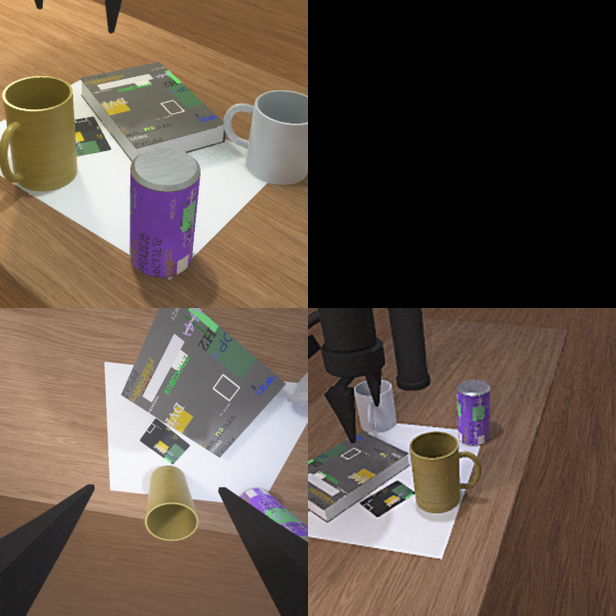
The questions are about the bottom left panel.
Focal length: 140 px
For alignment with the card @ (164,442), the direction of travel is right.
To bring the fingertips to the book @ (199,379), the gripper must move 2.4 inches right, 3.8 inches up and 5.1 inches forward.
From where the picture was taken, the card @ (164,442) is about 10.4 inches away.
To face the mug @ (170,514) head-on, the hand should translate 1.1 inches right and 5.2 inches down.
